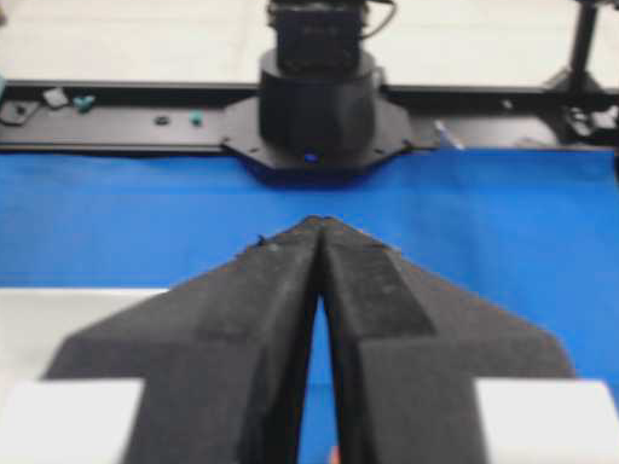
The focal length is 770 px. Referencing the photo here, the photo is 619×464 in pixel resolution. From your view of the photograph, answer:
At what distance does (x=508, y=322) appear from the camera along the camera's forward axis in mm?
100

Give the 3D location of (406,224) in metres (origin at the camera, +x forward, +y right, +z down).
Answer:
(0.709, 0.090, -0.007)

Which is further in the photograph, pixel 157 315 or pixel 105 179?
pixel 105 179

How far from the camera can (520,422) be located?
0.08m

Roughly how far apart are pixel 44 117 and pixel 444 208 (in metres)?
0.45

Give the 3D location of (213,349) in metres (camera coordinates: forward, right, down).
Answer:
(0.092, -0.011, 0.014)

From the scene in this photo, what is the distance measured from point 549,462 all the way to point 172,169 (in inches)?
28.17

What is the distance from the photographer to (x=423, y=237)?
0.69 m

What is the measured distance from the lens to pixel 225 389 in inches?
3.48

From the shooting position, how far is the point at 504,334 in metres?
0.09

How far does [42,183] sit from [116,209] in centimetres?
9.4

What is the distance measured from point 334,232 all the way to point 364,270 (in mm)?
29

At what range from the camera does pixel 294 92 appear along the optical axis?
72.9 centimetres

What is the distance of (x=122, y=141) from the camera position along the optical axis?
2.629ft

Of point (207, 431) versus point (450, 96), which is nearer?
point (207, 431)

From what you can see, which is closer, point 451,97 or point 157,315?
point 157,315

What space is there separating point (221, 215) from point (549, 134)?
0.38m

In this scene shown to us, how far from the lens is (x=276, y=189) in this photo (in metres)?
0.74

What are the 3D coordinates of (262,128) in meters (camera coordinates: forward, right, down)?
(0.789, -0.048, -0.106)

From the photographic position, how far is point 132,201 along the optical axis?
2.348ft

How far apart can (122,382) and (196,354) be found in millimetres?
11
